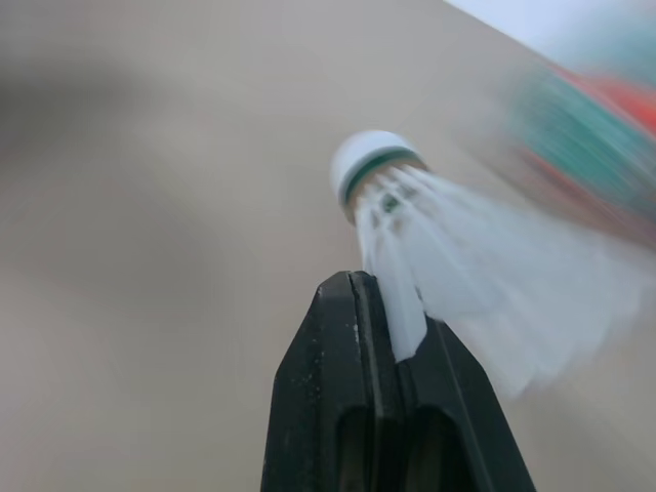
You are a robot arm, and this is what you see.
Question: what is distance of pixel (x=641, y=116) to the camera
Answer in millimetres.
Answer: 252 mm

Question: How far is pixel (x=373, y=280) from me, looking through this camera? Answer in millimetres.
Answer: 79 mm

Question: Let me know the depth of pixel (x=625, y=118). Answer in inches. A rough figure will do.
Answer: 10 in

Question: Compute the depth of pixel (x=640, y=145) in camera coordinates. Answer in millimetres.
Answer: 247 mm

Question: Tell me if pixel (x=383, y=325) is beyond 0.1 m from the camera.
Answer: No

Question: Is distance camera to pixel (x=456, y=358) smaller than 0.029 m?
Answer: No

